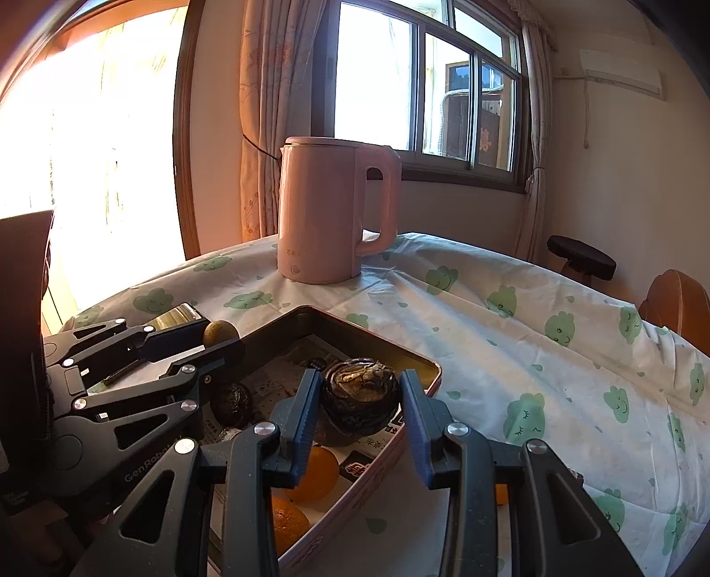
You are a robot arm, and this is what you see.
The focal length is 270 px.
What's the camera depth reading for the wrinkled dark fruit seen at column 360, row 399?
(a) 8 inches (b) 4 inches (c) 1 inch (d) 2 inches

b

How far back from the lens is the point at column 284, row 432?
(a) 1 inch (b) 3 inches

b

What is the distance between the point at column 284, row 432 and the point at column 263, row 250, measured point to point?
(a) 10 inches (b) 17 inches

b

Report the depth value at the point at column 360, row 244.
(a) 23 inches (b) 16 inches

b

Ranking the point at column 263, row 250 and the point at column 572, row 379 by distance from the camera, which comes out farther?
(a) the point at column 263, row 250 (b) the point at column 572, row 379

a

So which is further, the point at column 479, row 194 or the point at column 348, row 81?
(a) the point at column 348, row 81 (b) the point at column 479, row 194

b

